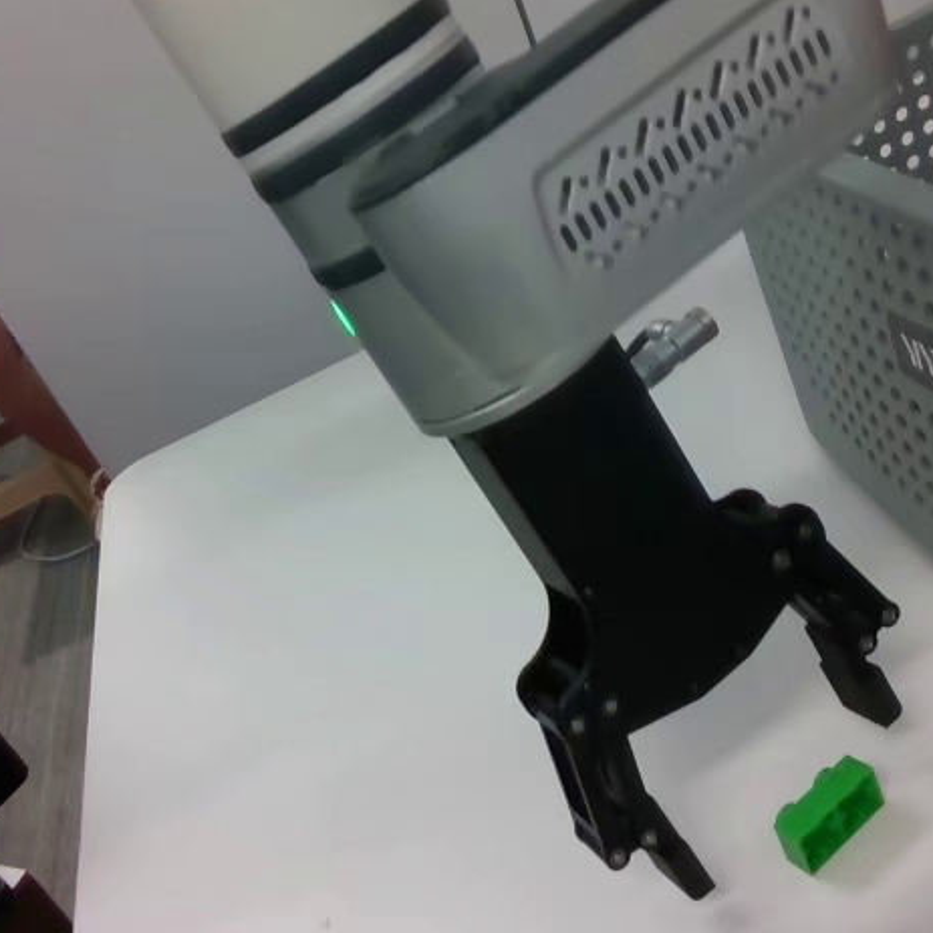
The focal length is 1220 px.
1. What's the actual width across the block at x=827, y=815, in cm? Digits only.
1.8
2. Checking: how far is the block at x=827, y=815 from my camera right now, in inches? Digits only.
13.4
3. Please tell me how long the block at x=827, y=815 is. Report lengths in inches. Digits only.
1.4
